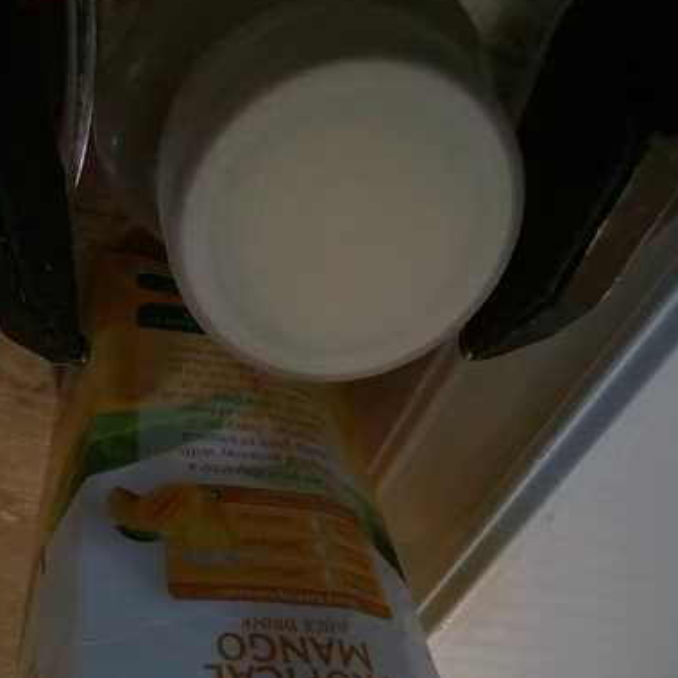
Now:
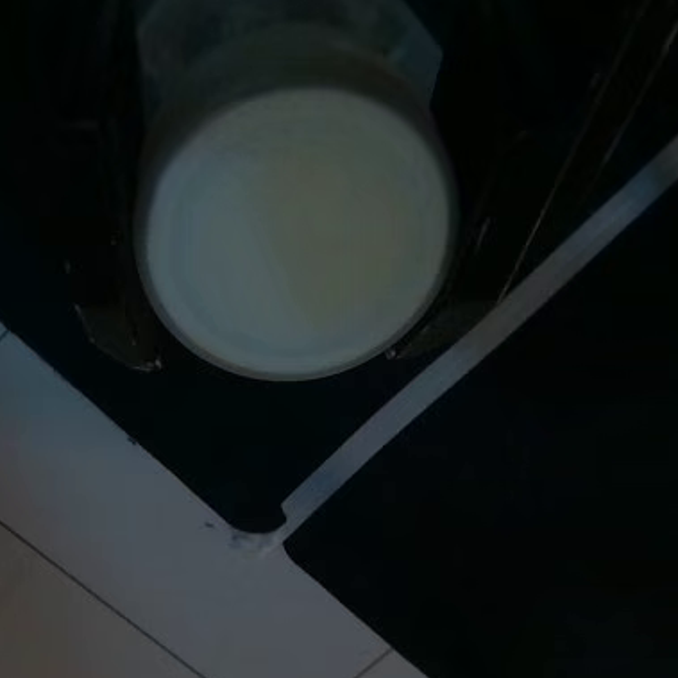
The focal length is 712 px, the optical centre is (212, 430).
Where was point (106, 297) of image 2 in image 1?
on the gripper
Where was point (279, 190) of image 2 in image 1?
moved
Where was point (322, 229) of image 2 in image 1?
moved
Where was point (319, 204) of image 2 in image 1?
moved
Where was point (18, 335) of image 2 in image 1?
out of view
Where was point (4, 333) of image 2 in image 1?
out of view
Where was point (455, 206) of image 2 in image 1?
on the gripper
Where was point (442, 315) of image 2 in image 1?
on the gripper
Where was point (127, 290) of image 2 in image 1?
on the gripper
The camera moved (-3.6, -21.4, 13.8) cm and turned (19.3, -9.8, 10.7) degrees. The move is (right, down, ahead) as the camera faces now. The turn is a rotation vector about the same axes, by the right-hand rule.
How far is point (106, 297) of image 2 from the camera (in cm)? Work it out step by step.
Match in image 1: it moves with the camera, so can't triangulate
Depth ≈ 8.0 cm
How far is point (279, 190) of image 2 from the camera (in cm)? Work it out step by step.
Match in image 1: it moved, so can't triangulate
Depth ≈ 6.9 cm
